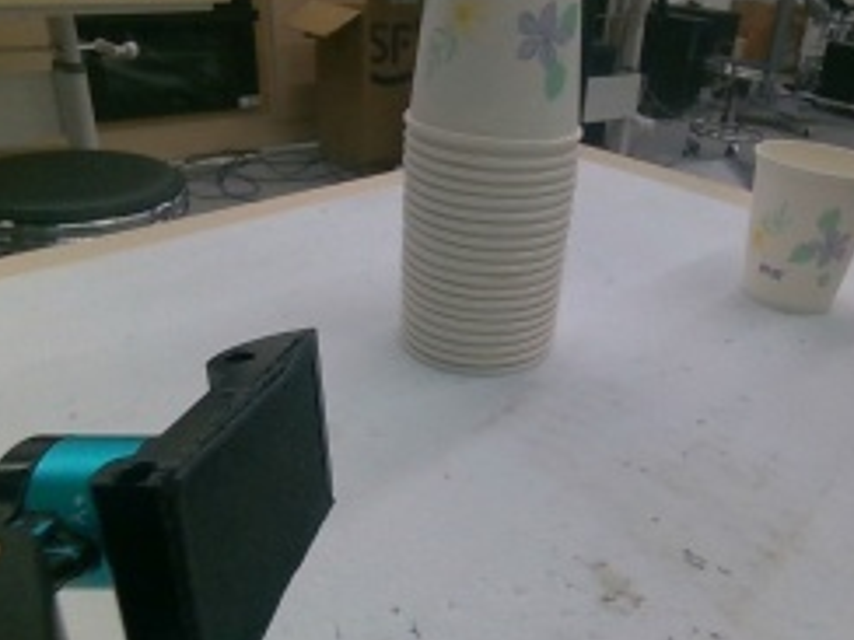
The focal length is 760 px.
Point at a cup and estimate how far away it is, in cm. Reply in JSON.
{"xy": [813, 222], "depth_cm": 39.4}
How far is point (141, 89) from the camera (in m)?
2.387
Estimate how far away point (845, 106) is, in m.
4.202
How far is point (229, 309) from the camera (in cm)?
36.0
